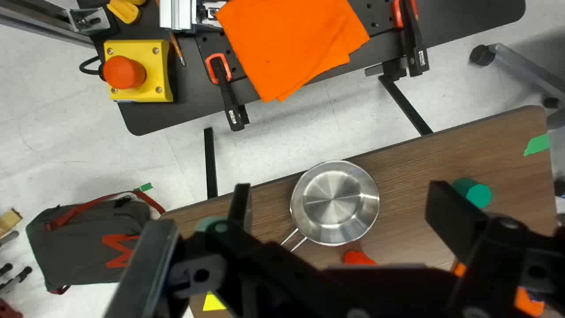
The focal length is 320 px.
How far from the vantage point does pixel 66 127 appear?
3.741ft

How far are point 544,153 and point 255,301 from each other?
1.934 ft

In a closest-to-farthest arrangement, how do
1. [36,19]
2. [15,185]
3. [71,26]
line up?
[36,19], [71,26], [15,185]

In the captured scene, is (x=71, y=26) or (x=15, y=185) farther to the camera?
(x=15, y=185)

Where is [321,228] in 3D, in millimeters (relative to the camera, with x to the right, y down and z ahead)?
(61, 108, 516)

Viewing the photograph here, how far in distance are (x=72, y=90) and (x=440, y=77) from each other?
50.74 inches

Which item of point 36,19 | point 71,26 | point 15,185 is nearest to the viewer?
point 36,19

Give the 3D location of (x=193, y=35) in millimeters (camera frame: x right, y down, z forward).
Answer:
(-130, -182, 473)

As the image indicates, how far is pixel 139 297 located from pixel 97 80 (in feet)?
4.043

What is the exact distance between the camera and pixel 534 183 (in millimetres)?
520

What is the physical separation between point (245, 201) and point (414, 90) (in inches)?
45.81

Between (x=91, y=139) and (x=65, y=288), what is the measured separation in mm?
516

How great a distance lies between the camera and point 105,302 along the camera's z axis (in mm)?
1308

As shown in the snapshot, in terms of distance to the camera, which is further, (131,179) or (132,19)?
(131,179)

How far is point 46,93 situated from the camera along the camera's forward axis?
1112 millimetres

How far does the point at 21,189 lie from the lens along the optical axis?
3.854 ft

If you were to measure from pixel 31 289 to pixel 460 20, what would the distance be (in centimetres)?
165.0

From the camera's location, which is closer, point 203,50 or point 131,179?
point 203,50

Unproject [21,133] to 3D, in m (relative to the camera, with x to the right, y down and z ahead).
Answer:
(-0.916, -0.094, 1.134)

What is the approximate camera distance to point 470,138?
49.9 centimetres

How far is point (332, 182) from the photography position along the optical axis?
502 mm

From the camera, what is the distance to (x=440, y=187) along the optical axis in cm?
15.2

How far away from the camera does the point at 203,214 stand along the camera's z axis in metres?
0.513
